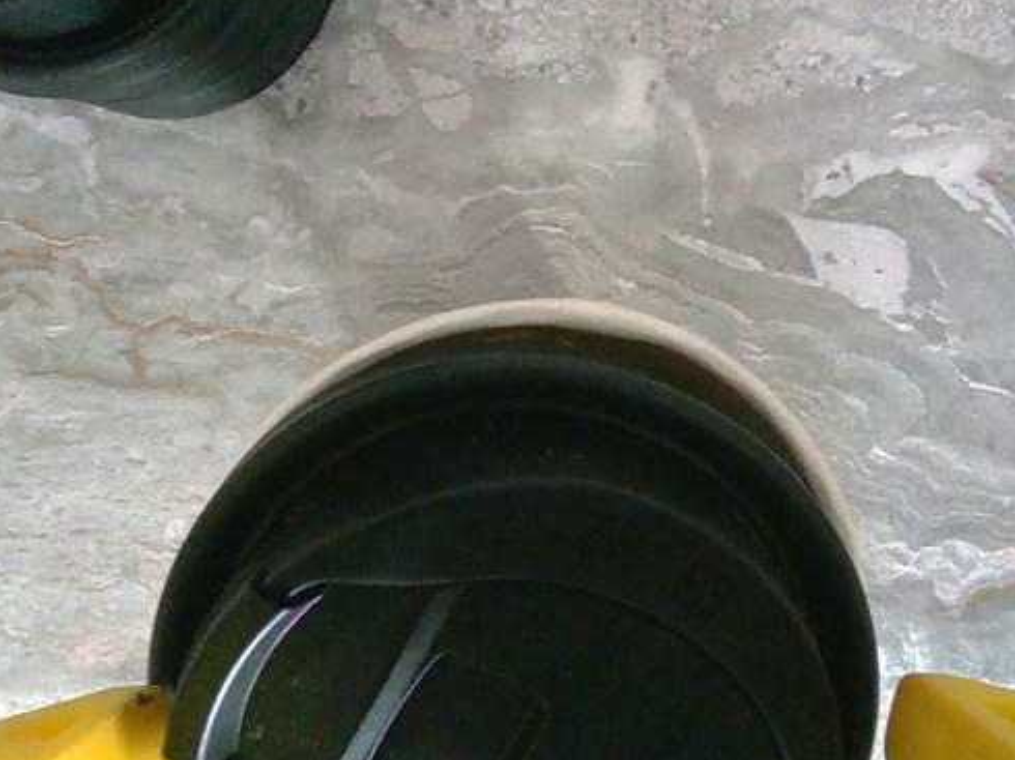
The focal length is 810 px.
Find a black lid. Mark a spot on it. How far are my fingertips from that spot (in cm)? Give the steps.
Where the fingertips would meet: pixel (533, 721), depth ≈ 9.3 cm
Black lid: pixel (514, 630), depth ≈ 8.1 cm
Forward = object depth − fingertip depth = 8.1 − 9.3 = -1.2 cm
Right of the fingertips ≈ -0.2 cm
Down from the fingertips ≈ -1.4 cm
Total distance = √(forward² + right² + down²) = √((-1.2)² + (-0.2)² + (-1.4)²) = 1.9 cm
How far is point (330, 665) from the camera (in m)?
0.082
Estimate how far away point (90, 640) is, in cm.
22.1
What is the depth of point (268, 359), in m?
0.207
